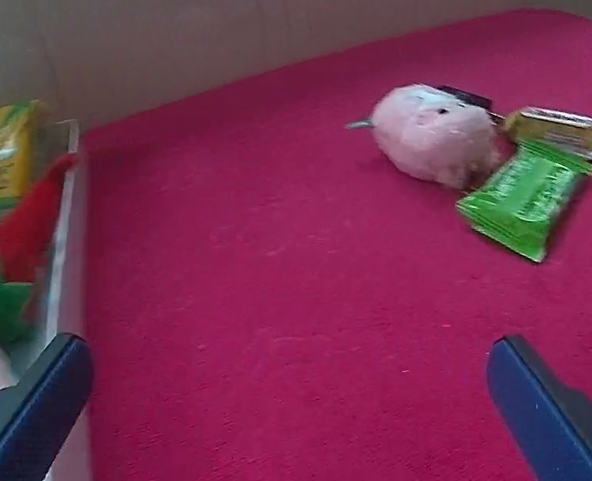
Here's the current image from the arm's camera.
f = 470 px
<question>Is point (68, 233) located more distant from the camera compared to point (180, 423)? Return a boolean.</question>
<answer>True</answer>
<question>Tell me if point (141, 470) is beyond 13in from the camera. Return a boolean.</question>
<answer>False</answer>
<question>What's the depth of point (469, 417) in this frame?</question>
<answer>6.1in.</answer>
<question>Guess how far point (242, 188) is from the lens.</question>
<answer>11.1in.</answer>
